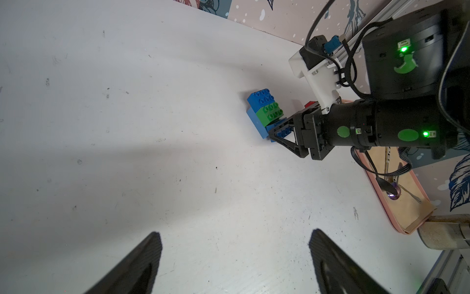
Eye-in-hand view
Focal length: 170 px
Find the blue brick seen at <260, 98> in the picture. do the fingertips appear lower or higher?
In the picture, the fingertips appear lower than the blue brick seen at <260, 98>.

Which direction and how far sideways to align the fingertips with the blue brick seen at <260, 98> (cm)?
Just about 5.2 centimeters right.

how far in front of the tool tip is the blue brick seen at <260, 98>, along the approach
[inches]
10.4 inches ahead.

